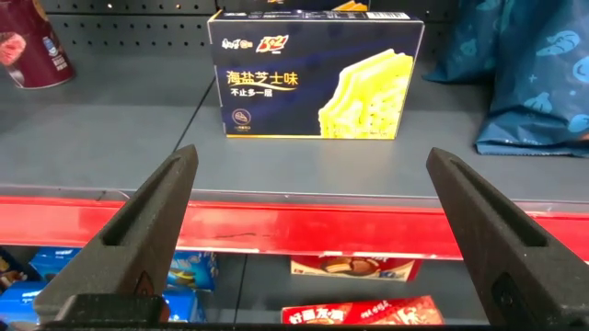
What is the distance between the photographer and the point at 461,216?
0.101 meters

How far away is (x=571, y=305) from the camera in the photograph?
62 mm

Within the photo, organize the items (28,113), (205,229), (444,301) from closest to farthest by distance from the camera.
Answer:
(205,229)
(28,113)
(444,301)

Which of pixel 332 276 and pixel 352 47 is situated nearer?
pixel 352 47

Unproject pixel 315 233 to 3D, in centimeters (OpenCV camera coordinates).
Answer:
(1.7, 5.5, 23.9)

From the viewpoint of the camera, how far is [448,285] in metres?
0.611

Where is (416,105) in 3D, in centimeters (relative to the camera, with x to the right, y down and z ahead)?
(14.0, -6.8, 34.5)

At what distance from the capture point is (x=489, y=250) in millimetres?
85

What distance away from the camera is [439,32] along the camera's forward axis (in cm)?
44.0

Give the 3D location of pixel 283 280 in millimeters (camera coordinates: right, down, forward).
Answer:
(-21, 240, 617)

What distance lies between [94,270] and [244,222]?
172 mm

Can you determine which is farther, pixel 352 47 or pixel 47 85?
pixel 47 85

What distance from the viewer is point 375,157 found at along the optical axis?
0.270 meters

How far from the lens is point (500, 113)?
28.3 cm

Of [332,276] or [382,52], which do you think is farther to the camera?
[332,276]

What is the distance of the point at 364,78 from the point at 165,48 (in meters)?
0.359

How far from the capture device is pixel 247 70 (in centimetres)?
25.5

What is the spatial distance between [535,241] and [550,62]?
250 millimetres

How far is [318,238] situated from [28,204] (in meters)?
0.231

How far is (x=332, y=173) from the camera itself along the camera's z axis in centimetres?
25.2

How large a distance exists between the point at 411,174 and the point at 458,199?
15.6 cm

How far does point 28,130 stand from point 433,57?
0.520 metres

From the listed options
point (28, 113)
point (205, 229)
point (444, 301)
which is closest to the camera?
point (205, 229)
